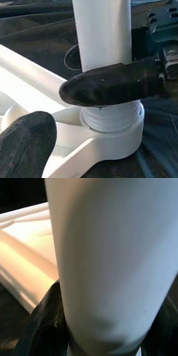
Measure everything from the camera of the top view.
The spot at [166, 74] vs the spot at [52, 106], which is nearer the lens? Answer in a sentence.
It looks like the spot at [166, 74] is nearer.
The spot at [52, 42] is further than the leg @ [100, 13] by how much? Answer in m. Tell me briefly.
0.220 m behind.
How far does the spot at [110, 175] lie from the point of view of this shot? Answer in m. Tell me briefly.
Looks like 0.197 m.
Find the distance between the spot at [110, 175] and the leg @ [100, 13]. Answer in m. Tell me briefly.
Approximately 0.128 m.
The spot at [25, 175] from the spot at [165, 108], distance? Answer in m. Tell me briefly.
approx 0.199 m
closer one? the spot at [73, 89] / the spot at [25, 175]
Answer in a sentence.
The spot at [25, 175] is closest.
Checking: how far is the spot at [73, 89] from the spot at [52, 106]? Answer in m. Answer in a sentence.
It's about 0.071 m.
